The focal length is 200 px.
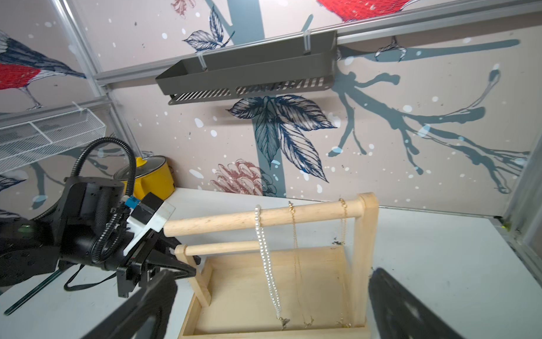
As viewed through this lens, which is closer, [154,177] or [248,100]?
[248,100]

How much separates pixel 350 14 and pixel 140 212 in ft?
1.73

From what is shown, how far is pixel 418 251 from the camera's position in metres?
0.43

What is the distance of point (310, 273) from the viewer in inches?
16.51

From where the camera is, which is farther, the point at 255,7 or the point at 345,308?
the point at 255,7

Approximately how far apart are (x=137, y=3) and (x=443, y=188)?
95.4 centimetres

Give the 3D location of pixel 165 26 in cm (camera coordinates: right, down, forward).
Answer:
(-30.0, -38.2, 55.9)

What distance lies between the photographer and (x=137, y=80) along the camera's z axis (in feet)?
2.22

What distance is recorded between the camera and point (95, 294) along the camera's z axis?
0.46 m

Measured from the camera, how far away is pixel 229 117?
0.63 metres

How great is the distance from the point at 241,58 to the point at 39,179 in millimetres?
689

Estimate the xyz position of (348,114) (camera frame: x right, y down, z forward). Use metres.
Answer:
(0.201, -0.134, 0.510)

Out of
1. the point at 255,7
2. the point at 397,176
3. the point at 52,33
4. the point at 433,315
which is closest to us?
the point at 433,315

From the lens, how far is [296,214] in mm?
215

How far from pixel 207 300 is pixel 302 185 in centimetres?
39.2

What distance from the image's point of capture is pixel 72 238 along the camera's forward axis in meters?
0.31

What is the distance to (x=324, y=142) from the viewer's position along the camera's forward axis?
1.851 feet
